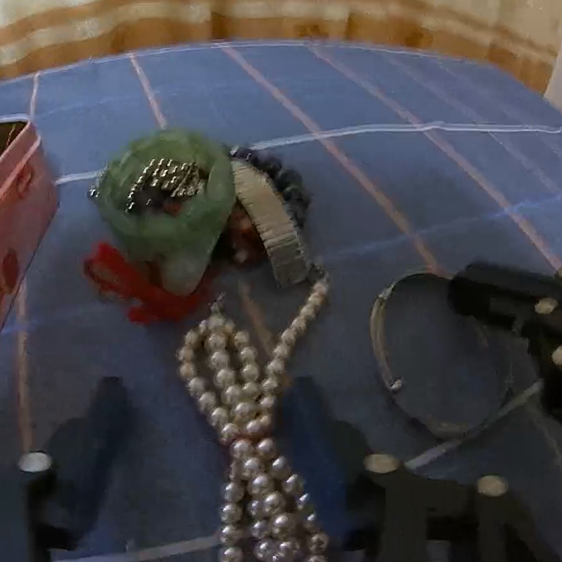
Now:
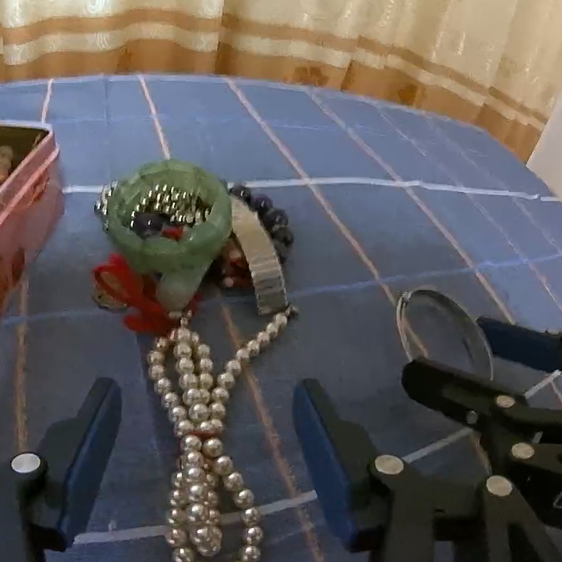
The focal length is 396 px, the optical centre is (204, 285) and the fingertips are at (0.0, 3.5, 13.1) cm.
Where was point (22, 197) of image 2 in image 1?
[3, 195]
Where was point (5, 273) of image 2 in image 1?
out of view
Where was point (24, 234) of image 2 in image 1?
[13, 234]
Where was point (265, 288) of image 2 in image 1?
[282, 257]
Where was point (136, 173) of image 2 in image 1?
[128, 151]
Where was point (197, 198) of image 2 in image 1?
[198, 168]
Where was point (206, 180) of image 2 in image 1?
[203, 147]
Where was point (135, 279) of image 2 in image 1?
[137, 266]
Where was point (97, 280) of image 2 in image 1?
[89, 273]
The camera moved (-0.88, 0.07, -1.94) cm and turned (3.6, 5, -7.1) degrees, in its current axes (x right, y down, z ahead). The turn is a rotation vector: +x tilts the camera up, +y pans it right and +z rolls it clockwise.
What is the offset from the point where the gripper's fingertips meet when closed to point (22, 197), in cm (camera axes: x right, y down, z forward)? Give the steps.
Match in image 1: (3, 195)
Lens distortion: noticeable, but triangulation still works here
Without the rotation = (3, 195) rotated by (-3.6, -5, 7.1) degrees = (-27, 190)
Parallax in x = -27 − 22 = -49 px
Pixels from centre = -27 − 204 = -231 px
Depth = (focal length × move right − pixels from centre × move ahead) ÷ parallax = (396 × (-0.88) − (-231) × (-1.94)) ÷ (-49) = (-348.48 − 448.14) ÷ (-49) = -796.62 ÷ (-49) = 16.3 cm
Right of the camera ≈ -8.3 cm
Down from the camera ≈ -4.0 cm
From the fingertips = (right, down, depth) − fingertips = (-8.3, -4.0, 16.3) − (0.0, 3.5, 13.1) = (-8.3, -7.5, 3.2) cm
Is that point where the fingertips would close? no
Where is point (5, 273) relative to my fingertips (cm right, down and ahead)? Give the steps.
Match in image 1: out of view, so can't triangulate
Depth by eye ≈ 15.3 cm
Right of the camera ≈ -8.5 cm
Down from the camera ≈ -0.5 cm
From the fingertips = (right, down, depth) − fingertips = (-8.5, -0.5, 15.3) − (0.0, 3.5, 13.1) = (-8.5, -4.0, 2.2) cm
Is that point where the fingertips would close? no
